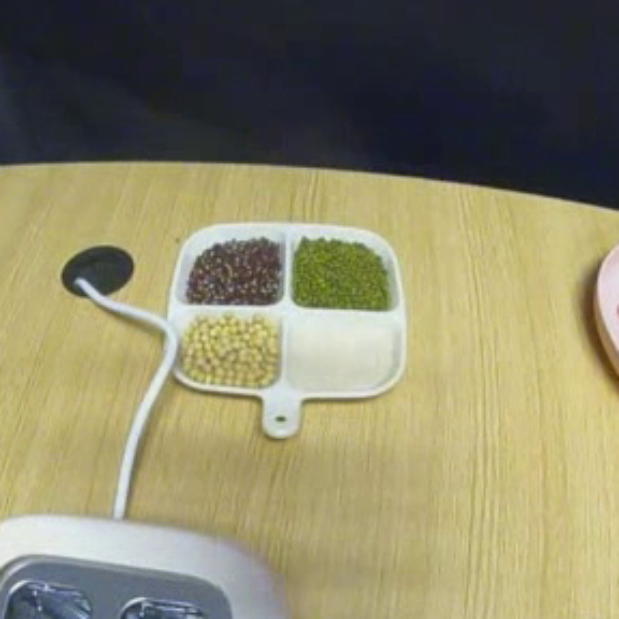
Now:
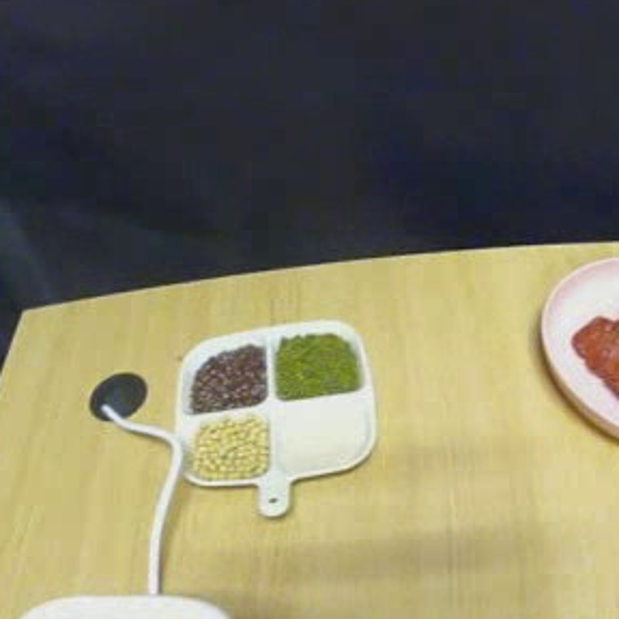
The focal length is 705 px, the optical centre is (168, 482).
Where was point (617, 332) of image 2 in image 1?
out of view
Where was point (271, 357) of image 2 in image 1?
[289, 256]
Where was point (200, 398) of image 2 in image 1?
[200, 288]
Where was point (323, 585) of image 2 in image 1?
[324, 525]
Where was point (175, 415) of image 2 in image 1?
[167, 302]
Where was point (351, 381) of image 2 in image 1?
[380, 299]
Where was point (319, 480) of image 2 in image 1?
[333, 404]
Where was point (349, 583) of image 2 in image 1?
[351, 530]
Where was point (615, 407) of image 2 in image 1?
out of view
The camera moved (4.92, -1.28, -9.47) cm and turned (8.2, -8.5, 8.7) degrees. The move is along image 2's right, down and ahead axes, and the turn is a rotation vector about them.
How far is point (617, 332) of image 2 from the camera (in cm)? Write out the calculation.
In image 1: out of view, so can't triangulate
Estimated depth ≈ 46.7 cm
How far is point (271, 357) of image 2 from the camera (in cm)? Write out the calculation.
In image 1: (289, 256)
Lens distortion: too large to triangulate
Estimated depth ≈ 58.9 cm
